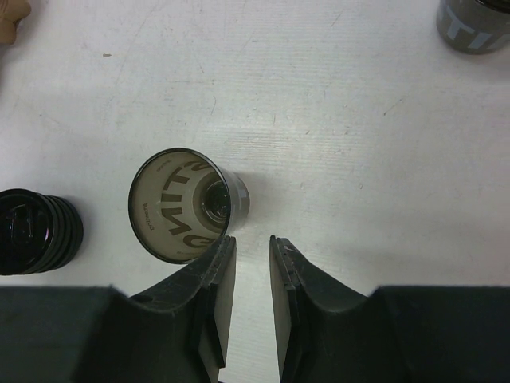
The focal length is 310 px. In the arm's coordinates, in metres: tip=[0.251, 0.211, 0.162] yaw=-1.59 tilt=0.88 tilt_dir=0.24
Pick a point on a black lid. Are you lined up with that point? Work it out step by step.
Black lid: at (25, 215)
Spot straight below the gripper: (299, 205)
Error right in the image ≈ -0.297 m
Error up in the image ≈ -0.016 m
Image right, in the arm's axes = (cos(yaw), sin(yaw)) = (cos(-1.59), sin(-1.59)) = (-0.019, -1.000)
Image up, in the arm's axes = (-sin(yaw), cos(yaw)) = (1.000, -0.019)
Move = error right × image right + error up × image up = -0.297 × (-0.019, -1.000) + (-0.016) × (1.000, -0.019) = (-0.010, 0.297) m
Goal = tip + move = (0.251, 0.211) + (-0.010, 0.297) = (0.241, 0.508) m
Distance to move = √((-0.010)² + 0.297²) = 0.297 m
Lined up (within 0.02 m)? 0.297 ≥ 0.02, so no
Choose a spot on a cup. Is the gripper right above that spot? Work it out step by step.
Cup: at (186, 199)
Spot straight below the gripper: (299, 205)
Error right in the image ≈ -0.110 m
Error up in the image ≈ 0.005 m
Image right, in the arm's axes = (cos(yaw), sin(yaw)) = (cos(-1.59), sin(-1.59)) = (-0.019, -1.000)
Image up, in the arm's axes = (-sin(yaw), cos(yaw)) = (1.000, -0.019)
Move = error right × image right + error up × image up = -0.110 × (-0.019, -1.000) + 0.005 × (1.000, -0.019) = (0.007, 0.110) m
Goal = tip + move = (0.251, 0.211) + (0.007, 0.110) = (0.258, 0.321) m
Distance to move = √(0.007² + 0.110²) = 0.110 m
Lined up (within 0.02 m)? 0.110 ≥ 0.02, so no
